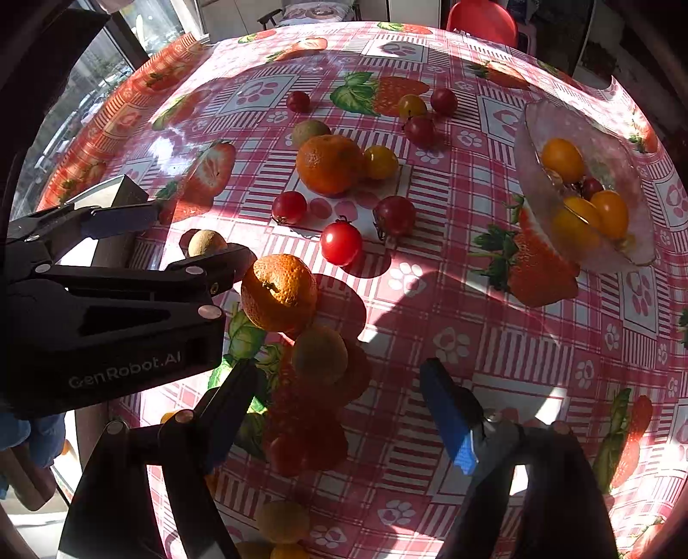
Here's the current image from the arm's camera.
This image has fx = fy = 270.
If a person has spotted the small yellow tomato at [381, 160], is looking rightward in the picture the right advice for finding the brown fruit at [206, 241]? no
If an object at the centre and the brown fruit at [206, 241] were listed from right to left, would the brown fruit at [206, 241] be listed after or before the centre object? after
